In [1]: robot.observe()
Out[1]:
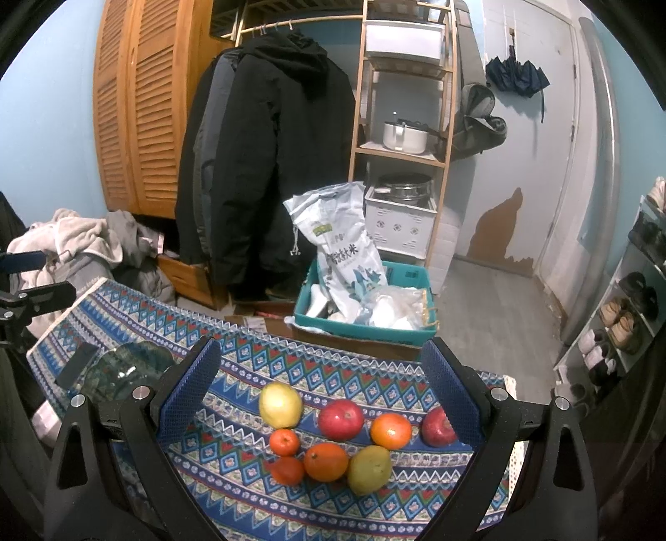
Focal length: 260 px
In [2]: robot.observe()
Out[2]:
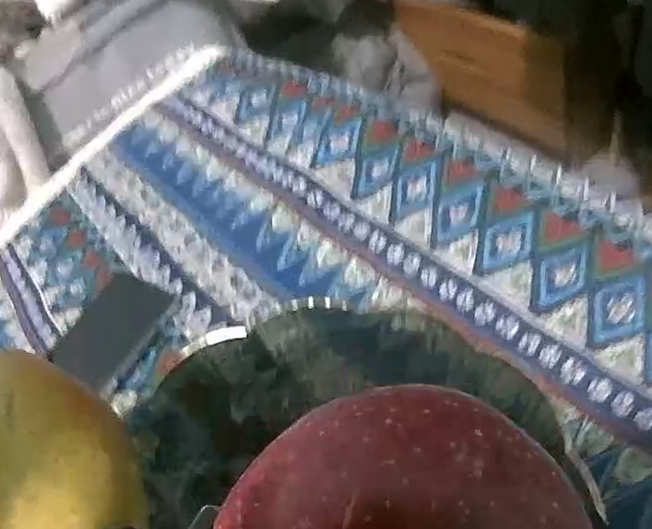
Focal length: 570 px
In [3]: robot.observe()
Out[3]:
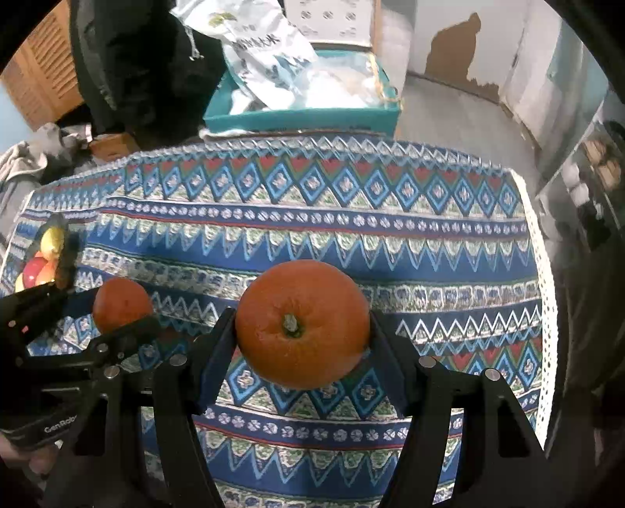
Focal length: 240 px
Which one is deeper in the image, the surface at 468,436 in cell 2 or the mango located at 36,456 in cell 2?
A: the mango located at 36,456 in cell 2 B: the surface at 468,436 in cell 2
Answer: A
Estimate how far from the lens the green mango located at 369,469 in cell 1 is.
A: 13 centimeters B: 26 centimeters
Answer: B
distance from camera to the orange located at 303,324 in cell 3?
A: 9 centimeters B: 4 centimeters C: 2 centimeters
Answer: A
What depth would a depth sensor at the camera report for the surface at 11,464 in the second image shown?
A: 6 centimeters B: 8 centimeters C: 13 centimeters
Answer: C
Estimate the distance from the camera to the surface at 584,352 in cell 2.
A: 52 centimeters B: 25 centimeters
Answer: B
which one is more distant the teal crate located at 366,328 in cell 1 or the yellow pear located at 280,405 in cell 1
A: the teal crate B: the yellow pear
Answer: A
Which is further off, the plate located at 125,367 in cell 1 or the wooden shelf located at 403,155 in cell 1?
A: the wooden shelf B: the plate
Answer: A
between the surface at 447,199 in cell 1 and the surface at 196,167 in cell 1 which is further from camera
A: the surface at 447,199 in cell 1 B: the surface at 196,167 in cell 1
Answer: A
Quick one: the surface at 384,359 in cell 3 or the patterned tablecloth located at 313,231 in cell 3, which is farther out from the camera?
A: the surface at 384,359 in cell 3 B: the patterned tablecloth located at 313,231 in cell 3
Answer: B
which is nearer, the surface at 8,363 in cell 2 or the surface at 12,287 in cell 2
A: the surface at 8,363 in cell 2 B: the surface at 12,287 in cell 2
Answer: A
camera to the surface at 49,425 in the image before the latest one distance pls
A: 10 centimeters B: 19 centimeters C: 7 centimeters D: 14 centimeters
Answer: D
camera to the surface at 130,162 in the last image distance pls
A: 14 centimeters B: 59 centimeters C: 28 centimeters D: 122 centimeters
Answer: C
